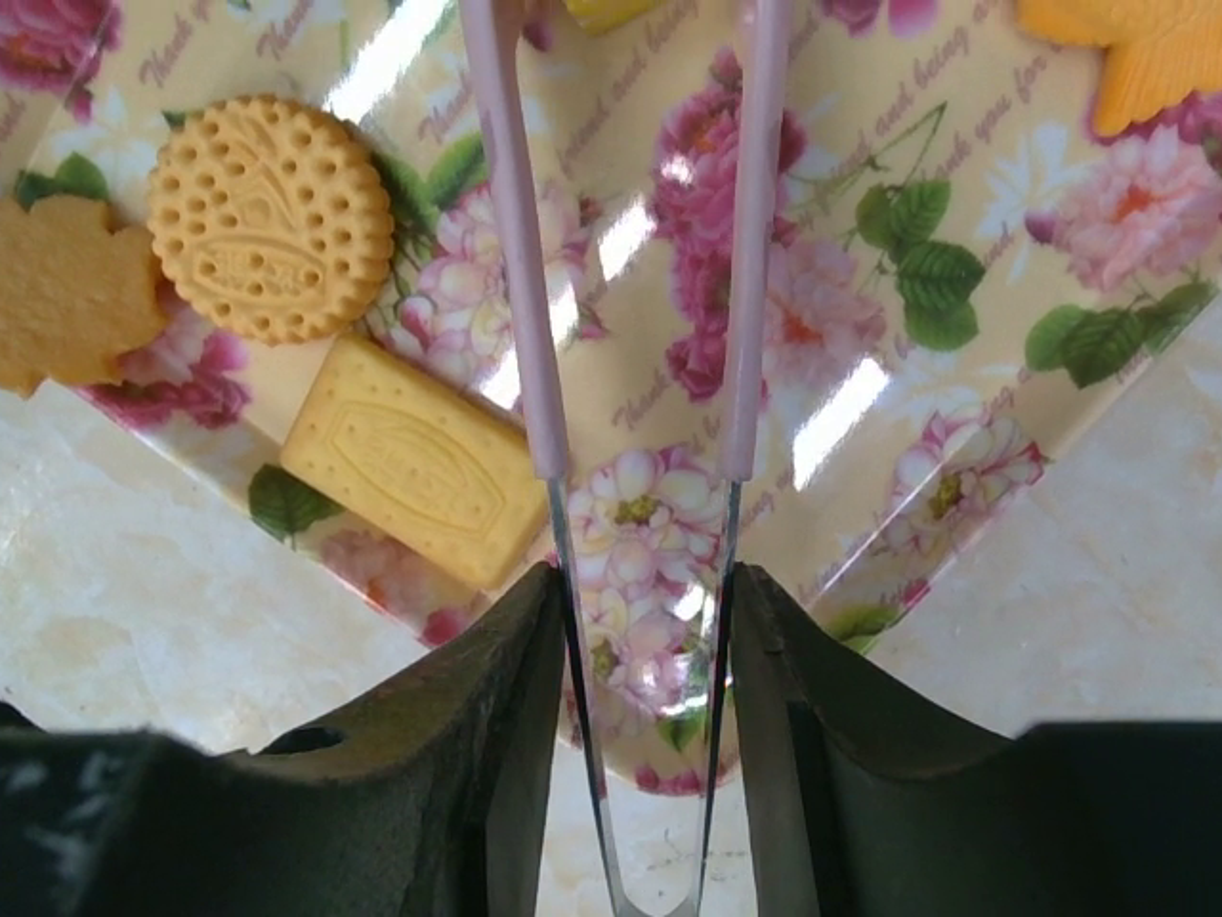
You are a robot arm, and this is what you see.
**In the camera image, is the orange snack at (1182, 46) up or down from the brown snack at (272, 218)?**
Up

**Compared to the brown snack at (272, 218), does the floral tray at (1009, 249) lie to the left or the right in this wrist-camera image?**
Right

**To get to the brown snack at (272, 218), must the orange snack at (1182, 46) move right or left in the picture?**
Left

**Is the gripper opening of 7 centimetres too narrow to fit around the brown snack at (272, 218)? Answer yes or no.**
No

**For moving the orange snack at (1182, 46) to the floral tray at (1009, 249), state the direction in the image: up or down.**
Down

